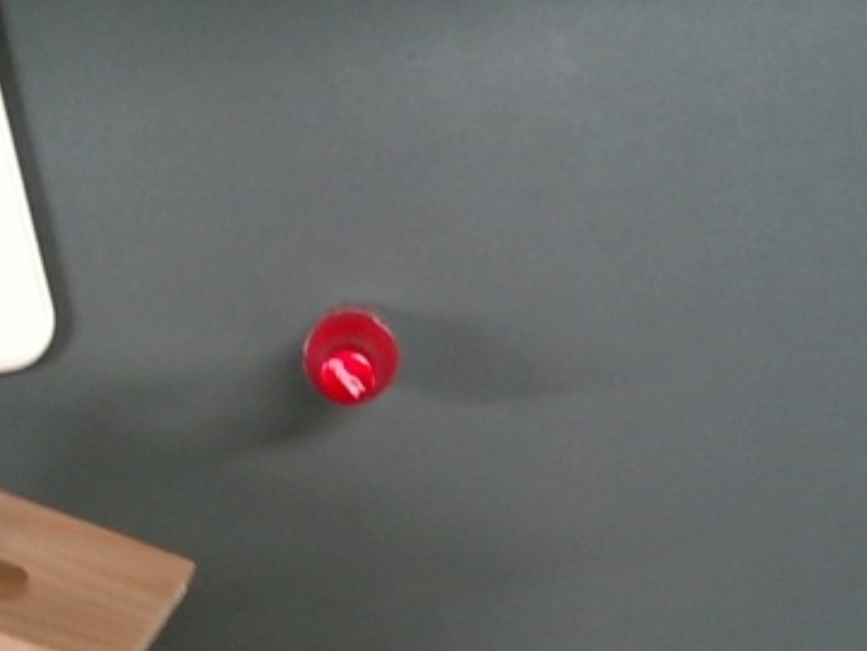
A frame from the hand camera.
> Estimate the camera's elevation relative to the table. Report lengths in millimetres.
~628 mm
